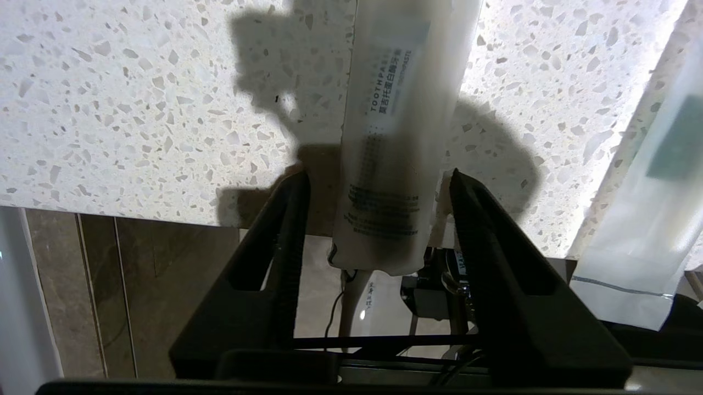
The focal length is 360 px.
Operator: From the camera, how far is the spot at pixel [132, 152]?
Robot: Approx. 13.3 centimetres.
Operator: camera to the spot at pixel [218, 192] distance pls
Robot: Approx. 13.8 centimetres.
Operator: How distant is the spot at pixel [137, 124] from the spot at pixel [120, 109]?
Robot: Approx. 0.7 centimetres.
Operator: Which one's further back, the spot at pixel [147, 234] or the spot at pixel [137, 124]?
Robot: The spot at pixel [147, 234].
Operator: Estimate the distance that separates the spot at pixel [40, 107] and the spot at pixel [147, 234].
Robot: Approx. 50.5 centimetres.
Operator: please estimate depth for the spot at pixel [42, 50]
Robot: Approx. 12.2 centimetres.
